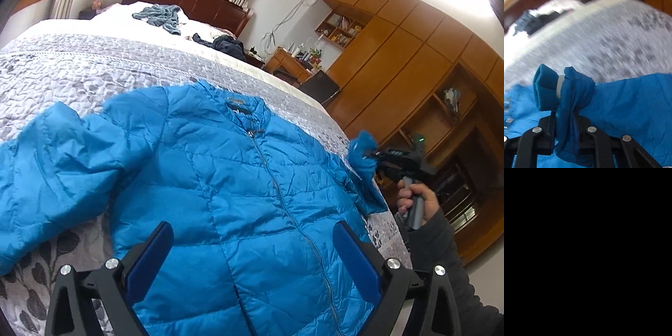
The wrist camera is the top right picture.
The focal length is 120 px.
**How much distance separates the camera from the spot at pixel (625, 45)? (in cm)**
29.3 cm

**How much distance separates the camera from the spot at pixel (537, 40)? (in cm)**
49.3 cm

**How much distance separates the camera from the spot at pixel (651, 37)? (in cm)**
27.6 cm

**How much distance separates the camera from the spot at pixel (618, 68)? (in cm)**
26.3 cm

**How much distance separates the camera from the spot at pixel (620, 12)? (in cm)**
38.4 cm

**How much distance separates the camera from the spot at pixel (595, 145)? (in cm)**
6.4 cm

